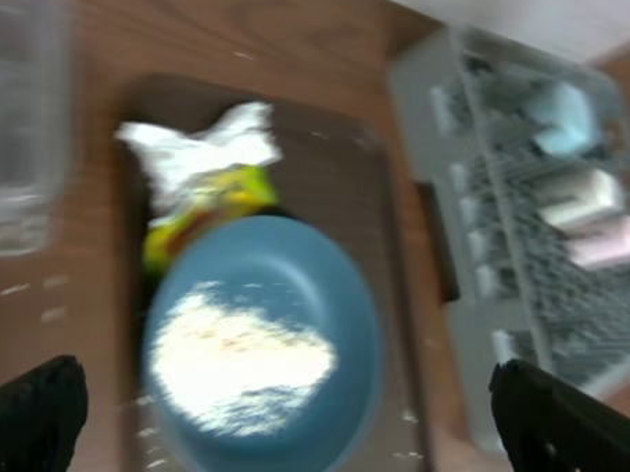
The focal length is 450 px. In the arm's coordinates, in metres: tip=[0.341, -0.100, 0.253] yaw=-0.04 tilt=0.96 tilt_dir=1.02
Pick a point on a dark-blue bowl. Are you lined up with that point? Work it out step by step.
Dark-blue bowl: at (268, 251)
Spot straight below the gripper: (60, 378)
Gap right in the image ≈ 0.145 m
Gap up in the image ≈ 0.107 m
Image right, in the arm's axes = (cos(yaw), sin(yaw)) = (cos(-0.04), sin(-0.04)) = (0.999, -0.040)
Image up, in the arm's axes = (-sin(yaw), cos(yaw)) = (0.040, 0.999)
Move = gap right × image right + gap up × image up = 0.145 × (0.999, -0.040) + 0.107 × (0.040, 0.999) = (0.149, 0.101) m
New position = tip + move = (0.341, -0.100) + (0.149, 0.101) = (0.490, 0.001) m
Length of the move = √(0.149² + 0.101²) = 0.180 m
Lined up (within 0.02 m)? 0.180 ≥ 0.02, so no
